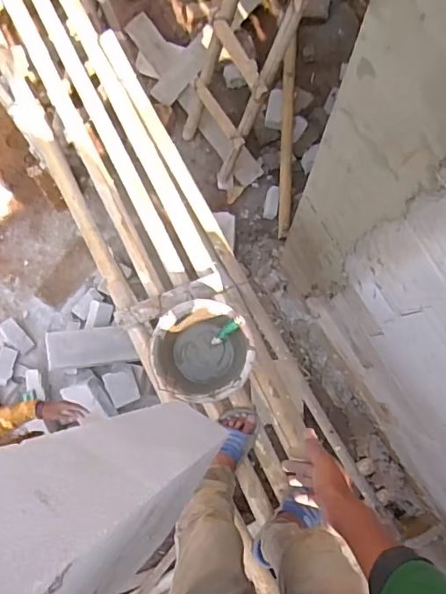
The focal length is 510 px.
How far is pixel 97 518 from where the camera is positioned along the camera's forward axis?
0.322m

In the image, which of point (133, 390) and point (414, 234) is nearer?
point (414, 234)

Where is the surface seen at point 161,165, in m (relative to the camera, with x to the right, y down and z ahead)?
(-0.182, -0.377, 1.522)

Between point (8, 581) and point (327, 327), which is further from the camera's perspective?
point (327, 327)

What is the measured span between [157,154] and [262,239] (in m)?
1.456

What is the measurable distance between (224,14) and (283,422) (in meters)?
1.717

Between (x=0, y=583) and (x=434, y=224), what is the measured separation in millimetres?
861

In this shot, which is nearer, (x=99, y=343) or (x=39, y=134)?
(x=39, y=134)

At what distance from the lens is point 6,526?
26.6cm

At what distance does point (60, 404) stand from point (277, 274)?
125.5cm

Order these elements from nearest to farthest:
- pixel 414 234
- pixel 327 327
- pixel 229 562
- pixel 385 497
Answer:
pixel 229 562 → pixel 414 234 → pixel 327 327 → pixel 385 497

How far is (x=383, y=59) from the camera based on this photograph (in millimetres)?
776

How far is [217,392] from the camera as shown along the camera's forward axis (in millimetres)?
1226

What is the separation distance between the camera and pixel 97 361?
8.724ft

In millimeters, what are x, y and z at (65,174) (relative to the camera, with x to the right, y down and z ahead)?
(-442, -340, 1453)

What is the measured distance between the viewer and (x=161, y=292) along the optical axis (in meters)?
1.392

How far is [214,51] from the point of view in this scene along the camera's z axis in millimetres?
2495

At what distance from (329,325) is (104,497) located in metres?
1.921

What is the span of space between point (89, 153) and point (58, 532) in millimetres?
1309

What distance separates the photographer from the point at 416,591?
1.467 feet

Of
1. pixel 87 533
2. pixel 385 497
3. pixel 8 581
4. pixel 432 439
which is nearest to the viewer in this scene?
pixel 8 581

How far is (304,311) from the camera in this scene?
2.560 meters

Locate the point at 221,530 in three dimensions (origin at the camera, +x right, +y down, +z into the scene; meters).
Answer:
(-0.002, 0.385, 0.808)
